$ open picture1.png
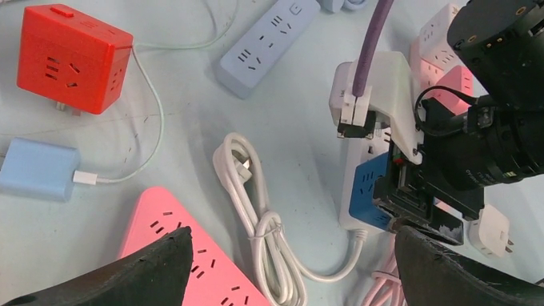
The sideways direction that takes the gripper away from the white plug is left.
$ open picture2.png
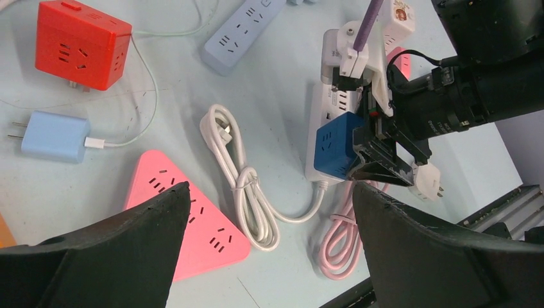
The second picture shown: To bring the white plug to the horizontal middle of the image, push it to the left.
